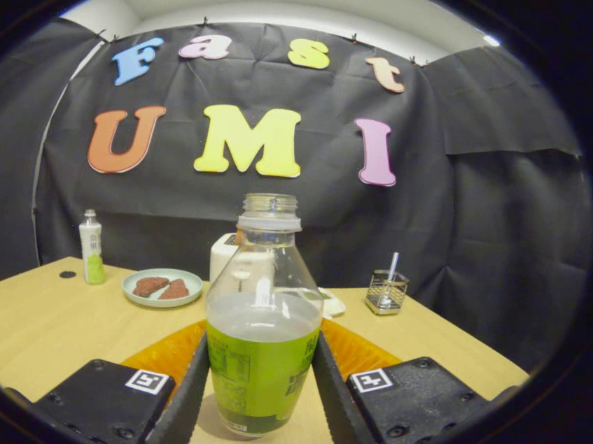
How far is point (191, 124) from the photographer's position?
2.052 feet

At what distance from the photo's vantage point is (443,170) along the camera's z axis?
823 millimetres

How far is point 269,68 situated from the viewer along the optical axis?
2.267 ft

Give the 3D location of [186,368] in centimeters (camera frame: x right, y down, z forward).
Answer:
(-4.7, 7.8, 7.3)

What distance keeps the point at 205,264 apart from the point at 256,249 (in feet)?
1.939

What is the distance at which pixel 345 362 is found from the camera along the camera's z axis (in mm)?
86

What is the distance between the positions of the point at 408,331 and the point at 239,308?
1.413 ft

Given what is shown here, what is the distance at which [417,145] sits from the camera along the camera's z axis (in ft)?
2.614

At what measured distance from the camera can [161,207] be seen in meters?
0.594

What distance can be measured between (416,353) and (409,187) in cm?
68.1

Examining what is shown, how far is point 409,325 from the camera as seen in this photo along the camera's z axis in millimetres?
394

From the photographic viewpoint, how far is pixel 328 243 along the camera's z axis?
71.4 centimetres

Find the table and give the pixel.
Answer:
(33, 331)

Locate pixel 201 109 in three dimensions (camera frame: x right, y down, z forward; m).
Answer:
(-0.304, -0.455, 0.636)

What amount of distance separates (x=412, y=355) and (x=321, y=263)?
46.4 centimetres

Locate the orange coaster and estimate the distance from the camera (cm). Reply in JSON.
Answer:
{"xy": [166, 356], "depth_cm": 7.8}

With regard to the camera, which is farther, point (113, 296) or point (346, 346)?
point (113, 296)

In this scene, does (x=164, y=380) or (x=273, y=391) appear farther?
(x=273, y=391)

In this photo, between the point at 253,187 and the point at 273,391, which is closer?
the point at 273,391
